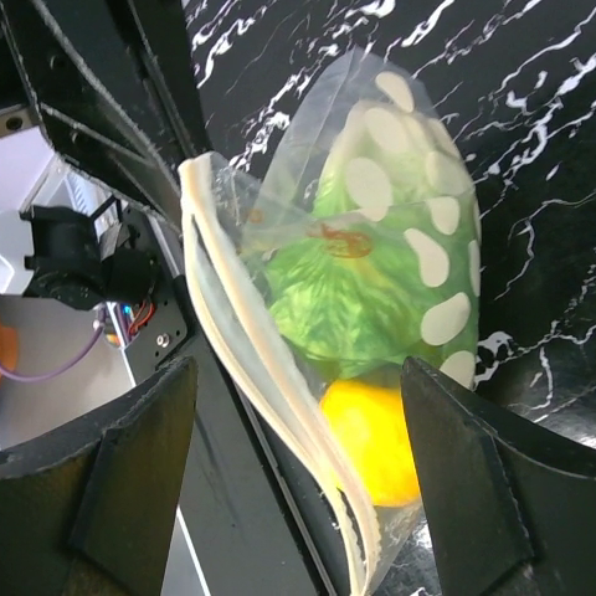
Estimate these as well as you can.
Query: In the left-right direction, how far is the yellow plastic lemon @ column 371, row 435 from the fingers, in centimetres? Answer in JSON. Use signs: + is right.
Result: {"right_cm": 4}
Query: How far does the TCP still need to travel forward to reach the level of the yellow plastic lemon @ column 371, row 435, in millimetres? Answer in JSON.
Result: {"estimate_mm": 28}
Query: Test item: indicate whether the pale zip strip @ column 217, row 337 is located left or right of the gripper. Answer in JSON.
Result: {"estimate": "left"}
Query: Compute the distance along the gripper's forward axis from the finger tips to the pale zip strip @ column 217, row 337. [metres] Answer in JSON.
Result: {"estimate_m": 0.01}
